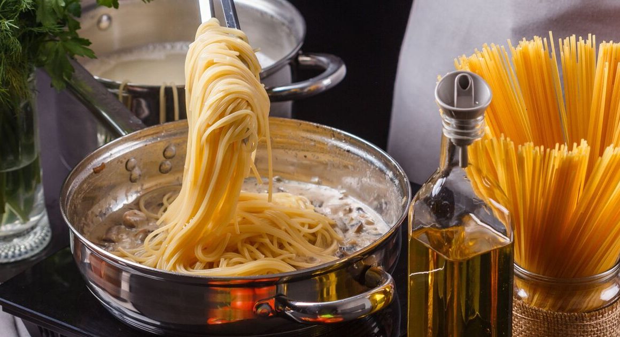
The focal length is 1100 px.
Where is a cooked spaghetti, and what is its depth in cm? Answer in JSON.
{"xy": [221, 175], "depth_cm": 87.0}
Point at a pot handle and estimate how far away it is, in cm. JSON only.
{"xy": [334, 306], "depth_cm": 74.4}
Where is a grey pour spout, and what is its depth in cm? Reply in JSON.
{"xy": [463, 108], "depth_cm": 66.2}
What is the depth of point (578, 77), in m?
0.76
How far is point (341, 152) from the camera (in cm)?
98.8
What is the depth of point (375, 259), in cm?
78.9
